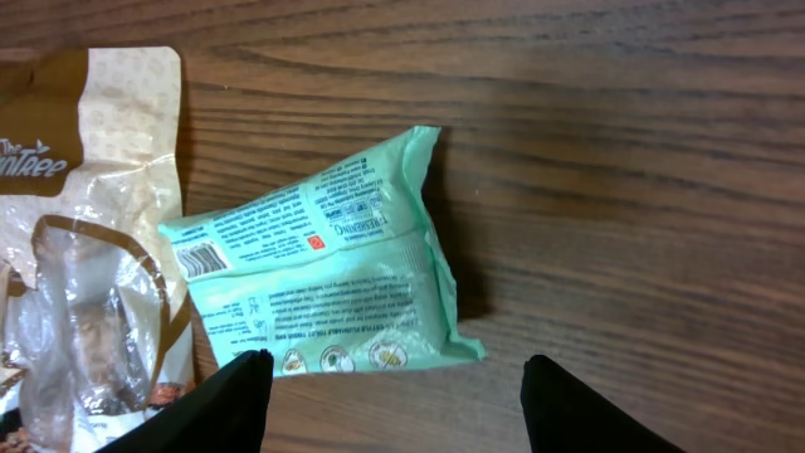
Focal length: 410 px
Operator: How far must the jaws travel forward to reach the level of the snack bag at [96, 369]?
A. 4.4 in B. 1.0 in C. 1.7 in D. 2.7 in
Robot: D
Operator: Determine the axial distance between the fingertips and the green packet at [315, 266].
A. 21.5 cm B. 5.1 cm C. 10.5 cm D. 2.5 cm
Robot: B
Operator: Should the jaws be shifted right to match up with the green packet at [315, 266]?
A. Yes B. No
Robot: B
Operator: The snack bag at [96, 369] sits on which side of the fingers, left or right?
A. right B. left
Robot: B
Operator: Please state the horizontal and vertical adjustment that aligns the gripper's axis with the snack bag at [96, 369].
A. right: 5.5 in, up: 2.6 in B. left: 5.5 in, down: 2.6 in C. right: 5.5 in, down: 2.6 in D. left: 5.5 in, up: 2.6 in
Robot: B
